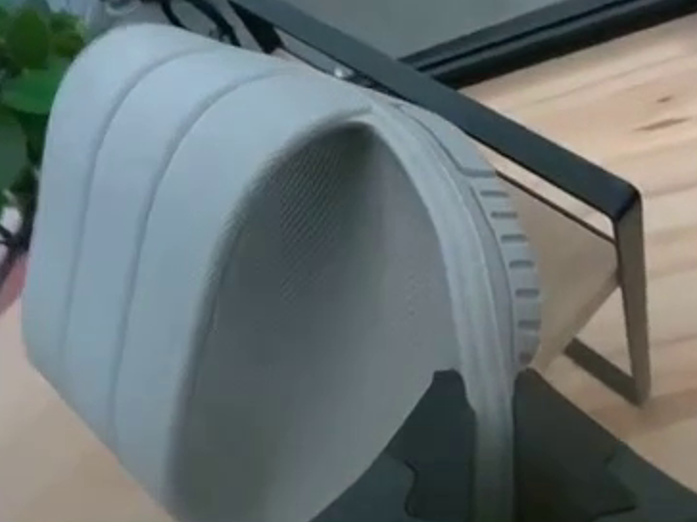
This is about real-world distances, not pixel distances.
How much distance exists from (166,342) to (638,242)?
0.401 ft

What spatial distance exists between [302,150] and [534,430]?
65 millimetres

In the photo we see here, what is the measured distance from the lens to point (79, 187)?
0.142 m

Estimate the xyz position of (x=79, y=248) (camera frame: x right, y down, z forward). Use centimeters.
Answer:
(-5.7, -0.2, 14.1)

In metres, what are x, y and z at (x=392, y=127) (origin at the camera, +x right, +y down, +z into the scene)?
(0.008, -0.024, 0.111)

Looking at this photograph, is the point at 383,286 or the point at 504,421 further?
the point at 383,286

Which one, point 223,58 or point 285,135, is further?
point 223,58

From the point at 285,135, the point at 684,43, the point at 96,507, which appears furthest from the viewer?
the point at 684,43

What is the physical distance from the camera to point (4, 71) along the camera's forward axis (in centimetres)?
32.4

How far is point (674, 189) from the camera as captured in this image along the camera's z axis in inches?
12.87

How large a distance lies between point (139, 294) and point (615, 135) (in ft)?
1.069

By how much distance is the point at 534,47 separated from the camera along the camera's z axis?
0.411m

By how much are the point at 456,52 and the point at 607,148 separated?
0.133 metres

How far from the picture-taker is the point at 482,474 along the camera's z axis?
84mm

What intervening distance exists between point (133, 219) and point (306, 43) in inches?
5.18

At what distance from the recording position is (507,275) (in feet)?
0.320

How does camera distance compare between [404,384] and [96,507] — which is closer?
[404,384]

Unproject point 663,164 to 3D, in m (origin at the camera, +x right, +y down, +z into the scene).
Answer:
(0.182, -0.056, 0.341)

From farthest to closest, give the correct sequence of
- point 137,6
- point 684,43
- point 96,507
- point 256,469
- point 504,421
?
point 137,6 > point 684,43 > point 96,507 > point 256,469 > point 504,421

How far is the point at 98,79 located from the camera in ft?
0.472

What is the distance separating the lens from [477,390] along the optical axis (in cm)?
8.9

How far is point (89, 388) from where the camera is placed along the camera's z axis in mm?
141

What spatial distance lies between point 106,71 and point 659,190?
0.293 metres
